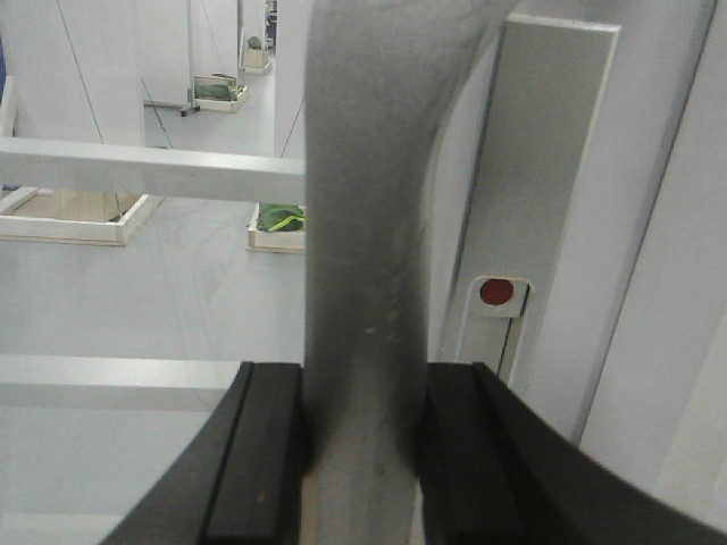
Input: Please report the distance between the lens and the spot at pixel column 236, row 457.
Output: around 8 centimetres
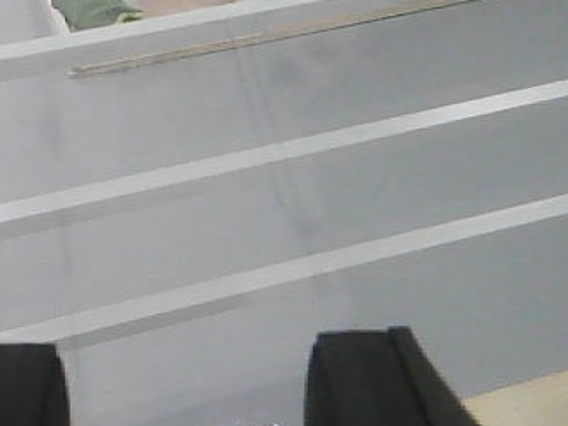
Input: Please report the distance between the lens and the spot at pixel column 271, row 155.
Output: around 37 centimetres
